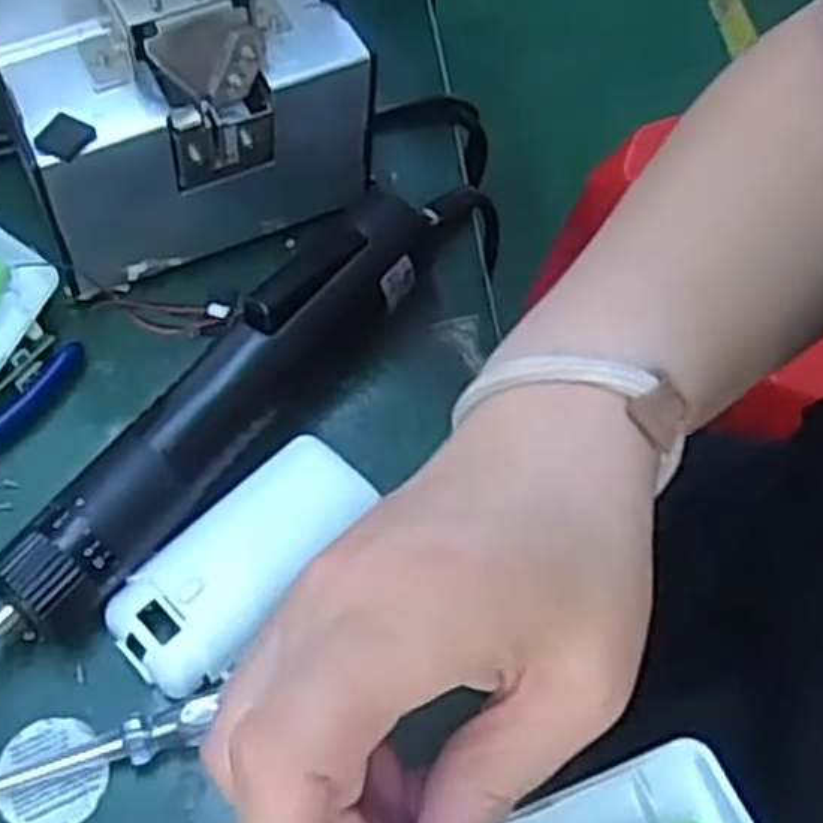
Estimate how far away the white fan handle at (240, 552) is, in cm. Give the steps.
Opposite edges: (334, 450), (135, 672)
Actual size ≈ 9.8 cm
Size in pixels = √((334 - 135)² + (672 - 450)²) = 298 px
Focal length ≈ 1040 px
Distance from the camera = focal length · actual size / size in pixels = 1040 · 9.8 / 298 = 34.2 cm
